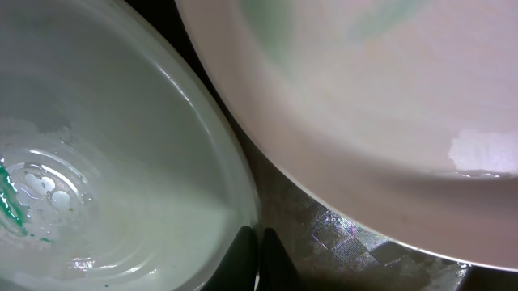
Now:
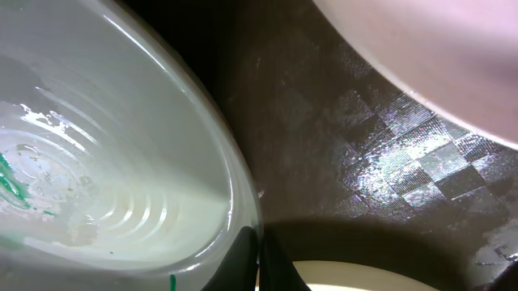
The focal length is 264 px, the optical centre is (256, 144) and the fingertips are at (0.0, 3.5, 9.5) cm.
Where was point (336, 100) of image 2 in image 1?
[285, 192]
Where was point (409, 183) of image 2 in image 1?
[350, 253]
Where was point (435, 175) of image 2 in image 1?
[368, 246]
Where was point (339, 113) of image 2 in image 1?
[289, 200]
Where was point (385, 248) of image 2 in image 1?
out of view
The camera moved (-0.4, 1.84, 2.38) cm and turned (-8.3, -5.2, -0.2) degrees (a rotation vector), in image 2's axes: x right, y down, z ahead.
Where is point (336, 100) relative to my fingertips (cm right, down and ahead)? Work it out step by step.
In image 1: (285, 192)
Lens distortion: small
Corrected for the turn = (285, 192) rotated by (8.3, 5.2, 0.2) degrees = (309, 154)
Shift in y = 154 - 100 = 54 px
Pixels from centre = 154 - 144 = 10 px
Depth = (focal length * move down - pixels from centre * move ahead) / shift = (264 * 1.84 - 10 * 2.38) / 54 = (485.76 - 23.8) / 54 = 461.96 / 54 = 8.6 cm
Right of the camera = (x - centre x) * depth / focal length = (336 - 256) * 8.6 / 264 = 2.6 cm
Down from the camera = (y - centre y) * depth / focal length = (100 - 144) * 8.6 / 264 = -1.4 cm
Offset = (right, down, depth) - fingertips = (2.6, -1.4, 8.6) - (0.0, 3.5, 9.5) = (2.6, -4.9, -0.9) cm
Is that point where the fingertips would close? no
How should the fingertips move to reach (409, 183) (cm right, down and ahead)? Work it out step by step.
In image 1: (350, 253)
Lens distortion: small
Corrected for the turn = (350, 253) rotated by (8.3, 5.2, 0.2) degrees = (372, 214)
Shift in x = 372 - 409 = -37 px
Pixels from centre = 372 - 256 = 116 px
Depth = (focal length * move right - pixels from centre * move ahead) / shift = (264 * (-0.4) - 116 * 2.38) / (-37) = (-105.6 - 276.08) / (-37) = -381.68 / (-37) = 10.3 cm
Right of the camera: about 6.1 cm
Down from the camera: about 1.6 cm
Offset = (right, down, depth) - fingertips = (6.1, 1.6, 10.3) - (0.0, 3.5, 9.5) = (6.1, -1.9, 0.8) cm
Is that point where the fingertips would close? no
